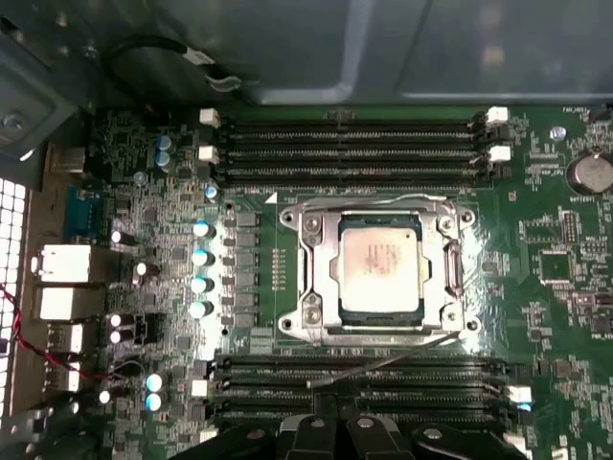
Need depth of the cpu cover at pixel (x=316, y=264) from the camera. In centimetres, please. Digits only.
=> 19.4
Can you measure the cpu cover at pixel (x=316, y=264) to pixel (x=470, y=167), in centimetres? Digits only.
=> 9.7
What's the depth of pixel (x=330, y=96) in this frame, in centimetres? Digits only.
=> 20.8
